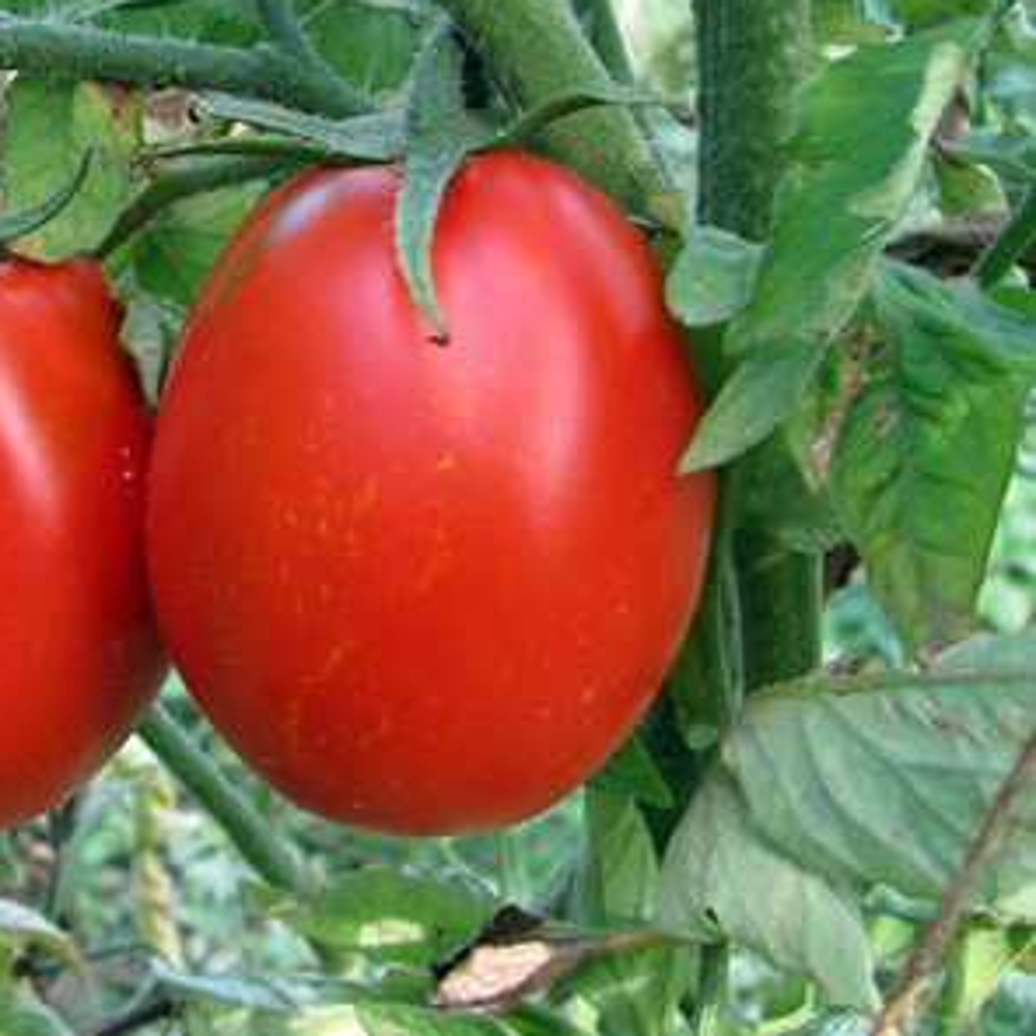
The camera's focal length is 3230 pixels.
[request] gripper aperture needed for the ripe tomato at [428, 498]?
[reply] Roughly 6.3cm
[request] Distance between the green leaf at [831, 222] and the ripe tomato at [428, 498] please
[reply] Roughly 5.4cm
